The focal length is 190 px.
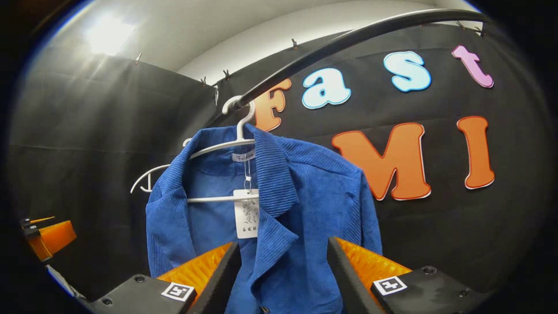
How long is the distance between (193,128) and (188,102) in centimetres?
21.9

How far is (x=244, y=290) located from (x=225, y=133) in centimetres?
36.6

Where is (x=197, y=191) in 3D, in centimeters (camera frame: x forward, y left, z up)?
(30.9, 15.0, -7.0)

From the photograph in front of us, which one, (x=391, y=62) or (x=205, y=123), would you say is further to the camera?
(x=205, y=123)

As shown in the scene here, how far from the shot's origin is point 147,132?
86.9 cm

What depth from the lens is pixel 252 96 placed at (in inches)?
11.39

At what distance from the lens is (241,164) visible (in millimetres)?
326

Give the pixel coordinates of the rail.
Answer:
(347, 38)

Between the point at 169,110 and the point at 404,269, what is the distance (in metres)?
1.26

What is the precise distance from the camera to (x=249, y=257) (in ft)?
0.98

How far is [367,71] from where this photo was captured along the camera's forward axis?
0.67 m

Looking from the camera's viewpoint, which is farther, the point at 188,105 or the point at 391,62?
the point at 188,105

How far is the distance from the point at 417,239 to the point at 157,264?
0.83 m

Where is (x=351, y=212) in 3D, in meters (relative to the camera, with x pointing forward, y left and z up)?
(0.246, -0.107, -0.092)

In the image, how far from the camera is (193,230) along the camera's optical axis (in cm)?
28.9

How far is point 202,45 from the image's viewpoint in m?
1.97

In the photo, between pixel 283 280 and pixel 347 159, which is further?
pixel 347 159

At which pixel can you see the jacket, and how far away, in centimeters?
[282,239], 23.8 centimeters

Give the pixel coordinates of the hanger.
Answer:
[237, 141]

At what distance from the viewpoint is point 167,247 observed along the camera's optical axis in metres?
0.24
